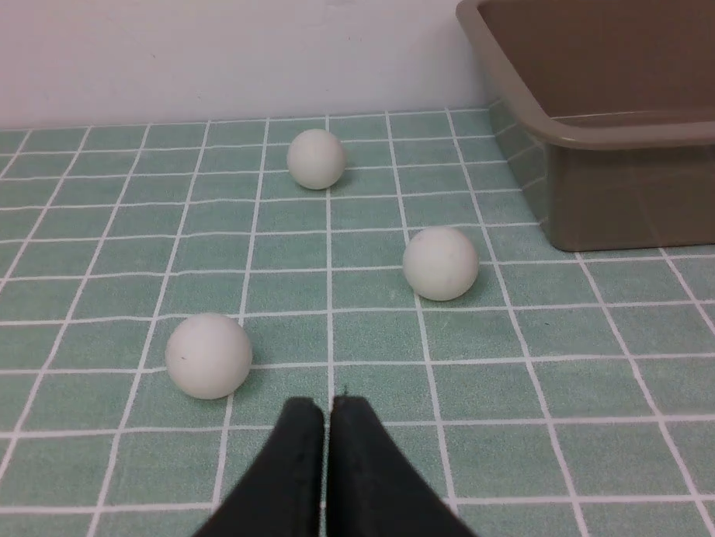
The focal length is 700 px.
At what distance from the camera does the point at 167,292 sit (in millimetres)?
393

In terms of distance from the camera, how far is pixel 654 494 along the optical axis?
0.292 meters

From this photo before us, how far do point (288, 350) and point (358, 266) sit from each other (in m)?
0.080

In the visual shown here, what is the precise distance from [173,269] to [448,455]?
0.199 metres

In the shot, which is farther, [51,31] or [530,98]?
[51,31]

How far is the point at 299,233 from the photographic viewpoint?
0.441 metres

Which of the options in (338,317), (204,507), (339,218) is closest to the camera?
(204,507)

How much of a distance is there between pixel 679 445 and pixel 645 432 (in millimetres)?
14

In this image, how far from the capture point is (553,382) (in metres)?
0.340

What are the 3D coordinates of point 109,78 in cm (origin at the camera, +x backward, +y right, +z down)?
(-55.2, -19.8, -15.3)

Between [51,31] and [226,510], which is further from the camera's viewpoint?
[51,31]

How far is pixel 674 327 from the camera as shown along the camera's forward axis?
37.5 cm

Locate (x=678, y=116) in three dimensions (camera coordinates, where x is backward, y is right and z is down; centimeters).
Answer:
(-55.2, 24.2, -11.5)

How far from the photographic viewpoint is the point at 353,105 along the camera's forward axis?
0.580 metres

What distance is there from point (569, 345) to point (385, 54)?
29.5cm

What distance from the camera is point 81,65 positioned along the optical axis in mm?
545

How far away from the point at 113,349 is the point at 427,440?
0.544ft

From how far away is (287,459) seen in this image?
0.092m

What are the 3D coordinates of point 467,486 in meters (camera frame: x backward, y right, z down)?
(-0.291, 0.045, 0.089)

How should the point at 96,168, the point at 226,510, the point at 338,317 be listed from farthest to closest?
1. the point at 96,168
2. the point at 338,317
3. the point at 226,510

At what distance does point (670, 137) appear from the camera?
13.55 inches

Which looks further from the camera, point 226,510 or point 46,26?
point 46,26

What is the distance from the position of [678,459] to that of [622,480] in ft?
0.097
